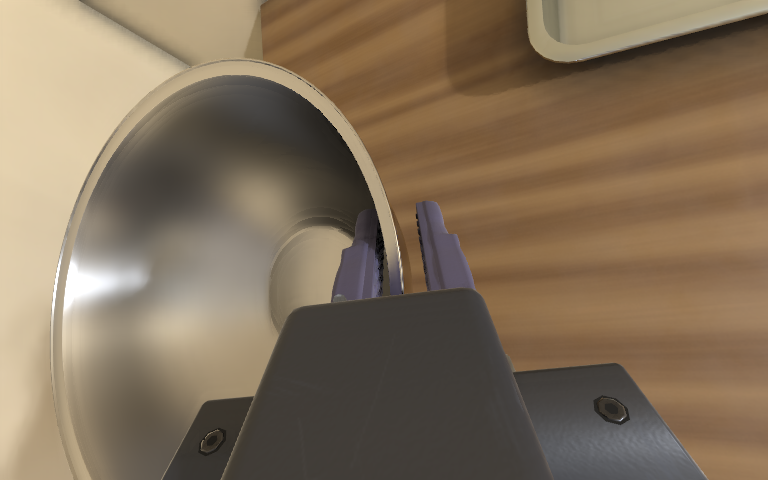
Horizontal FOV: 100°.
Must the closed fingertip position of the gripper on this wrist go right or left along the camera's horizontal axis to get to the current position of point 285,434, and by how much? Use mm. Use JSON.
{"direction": "left", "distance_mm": 18}

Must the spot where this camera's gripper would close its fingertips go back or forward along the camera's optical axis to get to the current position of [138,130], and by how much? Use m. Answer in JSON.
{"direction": "forward", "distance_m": 0.044}

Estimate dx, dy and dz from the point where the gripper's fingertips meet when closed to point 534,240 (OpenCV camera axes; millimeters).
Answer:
(125, 11, 119)

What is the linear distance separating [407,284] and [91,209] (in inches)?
9.16

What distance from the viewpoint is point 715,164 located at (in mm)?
238

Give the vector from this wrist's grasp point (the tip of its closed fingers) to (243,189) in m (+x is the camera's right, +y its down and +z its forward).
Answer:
(-0.125, -0.032, 0.104)

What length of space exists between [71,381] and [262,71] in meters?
0.235

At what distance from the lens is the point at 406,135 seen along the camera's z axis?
35.6 cm

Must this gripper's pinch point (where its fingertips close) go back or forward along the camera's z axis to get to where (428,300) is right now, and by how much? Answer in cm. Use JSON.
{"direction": "back", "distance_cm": 12.0}

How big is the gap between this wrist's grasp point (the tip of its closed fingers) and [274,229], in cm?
16.4

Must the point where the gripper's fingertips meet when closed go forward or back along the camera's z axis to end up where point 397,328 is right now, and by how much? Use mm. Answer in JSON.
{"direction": "back", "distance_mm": 124}

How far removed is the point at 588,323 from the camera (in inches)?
10.34

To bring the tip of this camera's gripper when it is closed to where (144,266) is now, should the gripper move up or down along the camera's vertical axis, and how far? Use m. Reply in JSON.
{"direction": "down", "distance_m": 0.032}

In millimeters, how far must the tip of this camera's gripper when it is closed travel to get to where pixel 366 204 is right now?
65

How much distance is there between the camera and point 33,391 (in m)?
0.353

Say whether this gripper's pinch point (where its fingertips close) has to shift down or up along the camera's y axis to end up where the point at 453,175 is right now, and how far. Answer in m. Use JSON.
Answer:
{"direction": "up", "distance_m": 0.054}

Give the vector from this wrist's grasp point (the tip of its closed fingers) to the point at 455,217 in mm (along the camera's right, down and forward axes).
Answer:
(63, -12, 154)

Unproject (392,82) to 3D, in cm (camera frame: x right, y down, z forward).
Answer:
(1.0, -18.0, 37.2)

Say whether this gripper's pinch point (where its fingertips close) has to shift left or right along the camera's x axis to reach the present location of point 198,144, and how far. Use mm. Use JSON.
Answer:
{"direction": "left", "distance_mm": 142}

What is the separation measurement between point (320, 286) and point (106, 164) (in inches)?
6.73
